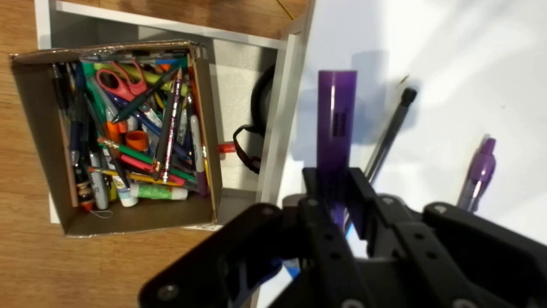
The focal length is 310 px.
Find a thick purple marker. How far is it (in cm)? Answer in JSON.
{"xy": [337, 111], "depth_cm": 14.8}
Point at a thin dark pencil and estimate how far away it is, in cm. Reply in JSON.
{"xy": [390, 132], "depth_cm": 20.8}
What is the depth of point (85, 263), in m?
1.083
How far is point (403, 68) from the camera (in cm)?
20.2
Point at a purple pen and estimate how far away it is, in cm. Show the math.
Pixel: (479, 175)
Opposite edges: (468, 169), (491, 178)
Apparent span = sqrt((491 - 468)^2 + (178 - 169)^2) = 25 px
Real span: about 1.6 cm
Depth = focal length * real span / apparent span = 310 * 1.6 / 25 = 19.8 cm
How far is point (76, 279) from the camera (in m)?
1.100
